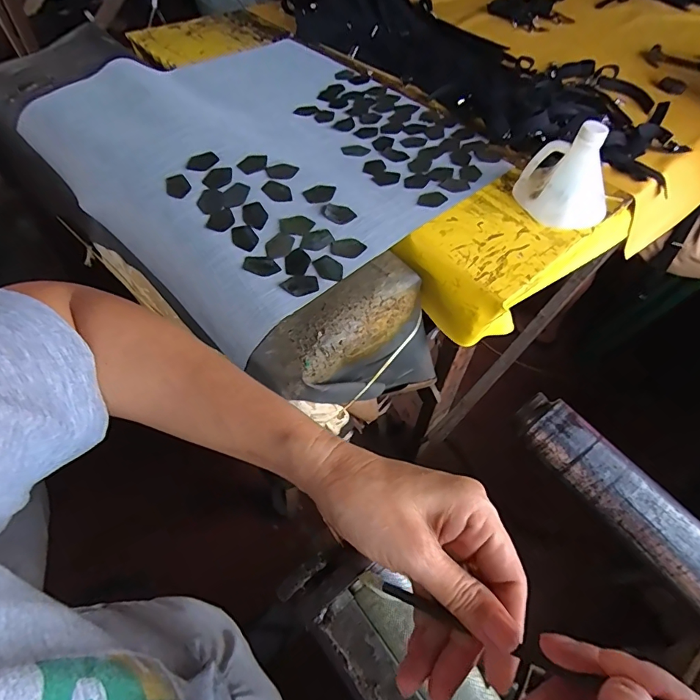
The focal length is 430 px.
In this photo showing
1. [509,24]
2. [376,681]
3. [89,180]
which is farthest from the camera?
[509,24]

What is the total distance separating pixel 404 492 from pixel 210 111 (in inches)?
34.72

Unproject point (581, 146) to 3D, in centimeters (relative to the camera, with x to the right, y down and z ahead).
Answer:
(37.6, -33.1, 70.1)

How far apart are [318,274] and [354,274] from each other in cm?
5.6

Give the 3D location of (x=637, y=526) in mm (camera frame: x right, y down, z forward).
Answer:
(160, 98, 240)

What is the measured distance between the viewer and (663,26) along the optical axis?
1.32m

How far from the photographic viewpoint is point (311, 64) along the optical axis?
1114 millimetres

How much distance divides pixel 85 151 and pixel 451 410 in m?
1.00

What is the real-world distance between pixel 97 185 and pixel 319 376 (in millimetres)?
560

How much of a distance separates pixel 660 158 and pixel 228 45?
1111 mm

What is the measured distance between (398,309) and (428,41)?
925 mm

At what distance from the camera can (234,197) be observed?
73.6cm

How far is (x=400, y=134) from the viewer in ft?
2.99

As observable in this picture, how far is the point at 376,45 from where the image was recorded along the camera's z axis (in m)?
1.16

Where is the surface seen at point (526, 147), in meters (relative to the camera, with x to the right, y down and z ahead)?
(0.368, -0.421, 0.899)

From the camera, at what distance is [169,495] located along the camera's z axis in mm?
1205

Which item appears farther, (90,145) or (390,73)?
(390,73)

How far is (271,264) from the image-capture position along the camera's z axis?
0.67 meters

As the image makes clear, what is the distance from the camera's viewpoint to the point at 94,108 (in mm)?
857

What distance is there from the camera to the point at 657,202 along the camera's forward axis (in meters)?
0.89

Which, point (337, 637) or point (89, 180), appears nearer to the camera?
point (337, 637)

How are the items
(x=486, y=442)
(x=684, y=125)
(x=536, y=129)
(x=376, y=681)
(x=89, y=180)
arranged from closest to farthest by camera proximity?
(x=376, y=681), (x=89, y=180), (x=536, y=129), (x=684, y=125), (x=486, y=442)

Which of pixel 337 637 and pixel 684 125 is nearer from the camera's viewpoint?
pixel 337 637
